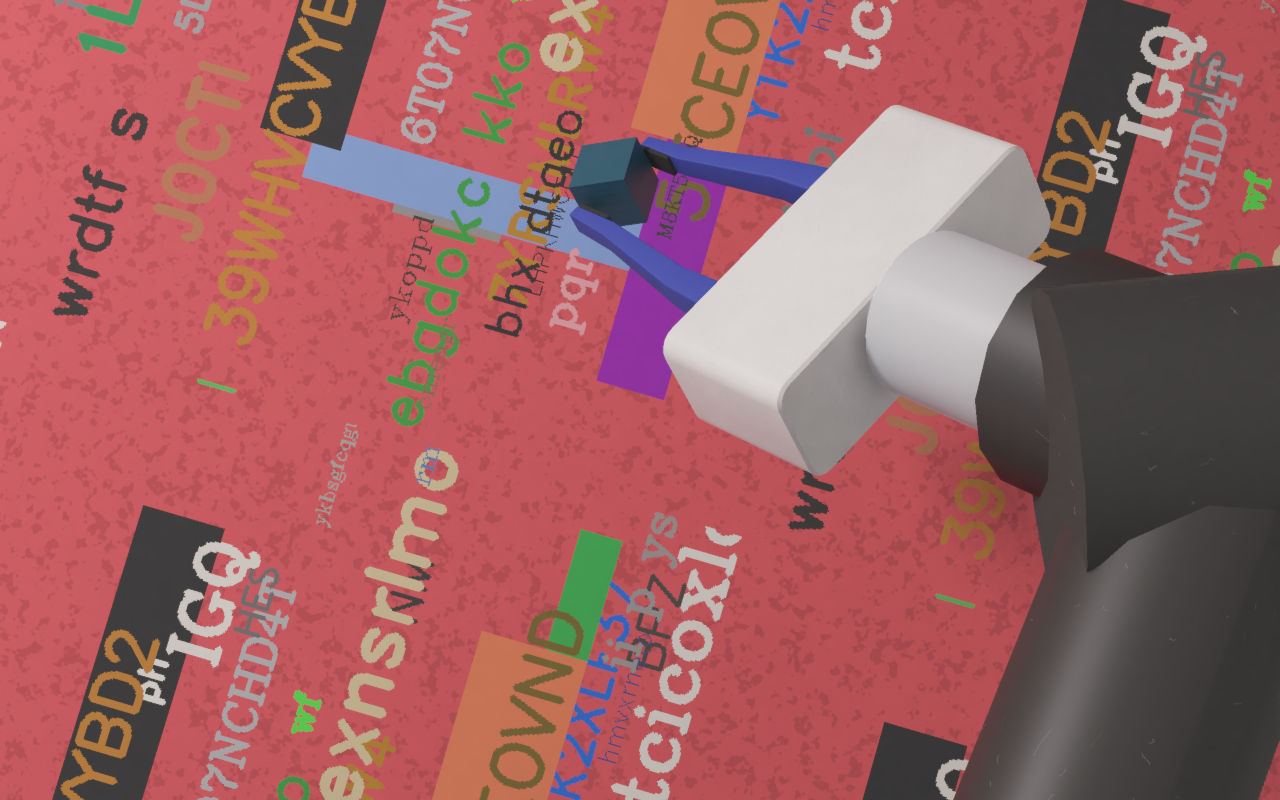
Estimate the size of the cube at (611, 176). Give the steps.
Physical size ≈ 3.1 cm
Endpoints: (575, 166), (655, 189)
Apparent size = √((655 − 575)² + (189 − 166)²) = 83 px
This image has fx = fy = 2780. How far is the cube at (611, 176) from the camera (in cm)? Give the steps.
Depth = focal length × physical size ÷ apparent size = 2780 × 3.1 ÷ 83 = 103.8 cm
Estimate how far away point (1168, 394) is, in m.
0.769
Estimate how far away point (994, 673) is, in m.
1.155
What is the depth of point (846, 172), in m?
0.935
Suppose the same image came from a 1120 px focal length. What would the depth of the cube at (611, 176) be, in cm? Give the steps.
Depth = focal length × physical size ÷ apparent size = 1120 × 3.1 ÷ 83 = 41.8 cm
